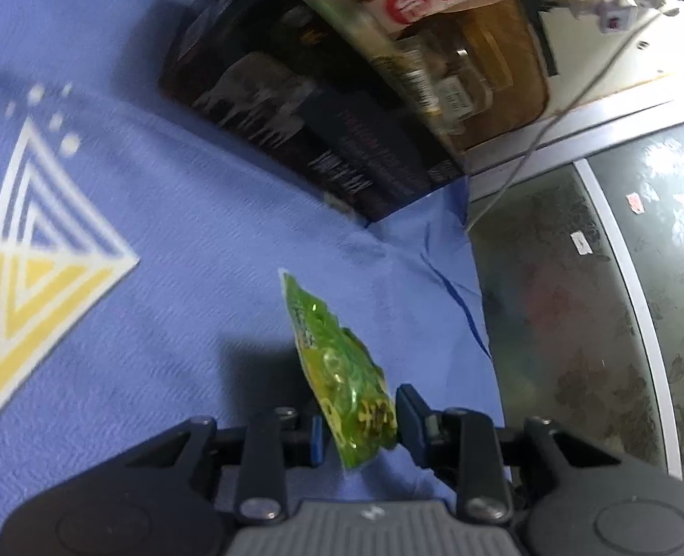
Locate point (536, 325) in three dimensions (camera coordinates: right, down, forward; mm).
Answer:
(299, 70, 532)

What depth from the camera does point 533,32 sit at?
0.370 metres

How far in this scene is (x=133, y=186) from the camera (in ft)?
0.410

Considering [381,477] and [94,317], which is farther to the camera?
[381,477]

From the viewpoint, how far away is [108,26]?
13.5cm

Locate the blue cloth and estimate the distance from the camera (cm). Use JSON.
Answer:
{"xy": [184, 240], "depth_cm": 14.0}

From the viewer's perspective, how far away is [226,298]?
0.149 m

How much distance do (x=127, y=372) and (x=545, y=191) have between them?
2.056 ft

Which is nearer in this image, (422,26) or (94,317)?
(94,317)

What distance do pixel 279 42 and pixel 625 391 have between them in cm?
58.8

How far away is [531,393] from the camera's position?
0.517 m

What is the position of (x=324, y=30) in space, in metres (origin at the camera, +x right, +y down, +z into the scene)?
(-0.010, -0.113, 0.148)

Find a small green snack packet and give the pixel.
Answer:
(343, 374)

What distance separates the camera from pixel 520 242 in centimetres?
56.8

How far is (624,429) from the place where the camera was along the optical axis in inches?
16.34

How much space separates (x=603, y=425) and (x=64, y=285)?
0.619m

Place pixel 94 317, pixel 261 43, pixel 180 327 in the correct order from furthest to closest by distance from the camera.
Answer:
1. pixel 261 43
2. pixel 180 327
3. pixel 94 317

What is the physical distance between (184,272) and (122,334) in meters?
0.037

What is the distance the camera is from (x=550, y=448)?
0.238ft
